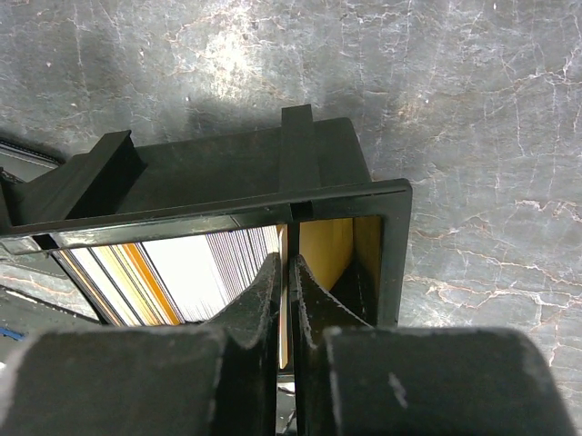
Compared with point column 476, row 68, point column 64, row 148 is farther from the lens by 7 cm.
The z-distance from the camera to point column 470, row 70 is 18 cm.
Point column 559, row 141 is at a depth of 18 cm.
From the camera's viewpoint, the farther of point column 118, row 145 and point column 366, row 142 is point column 366, row 142.
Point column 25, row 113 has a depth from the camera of 24 cm.
